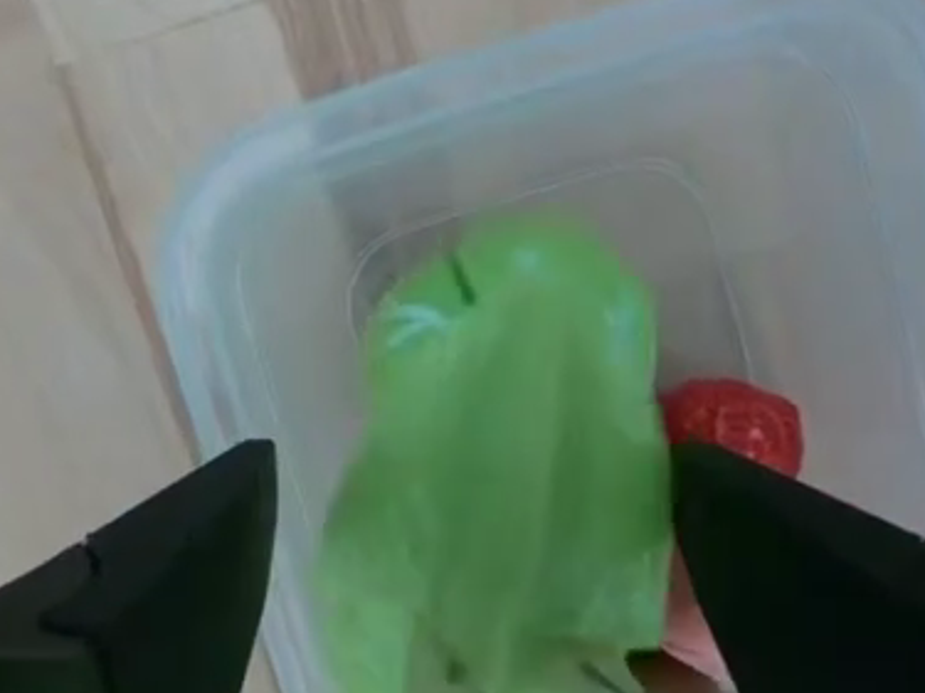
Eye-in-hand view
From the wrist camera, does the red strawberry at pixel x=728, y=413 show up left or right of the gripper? right
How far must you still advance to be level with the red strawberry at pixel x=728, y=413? roughly 37 mm
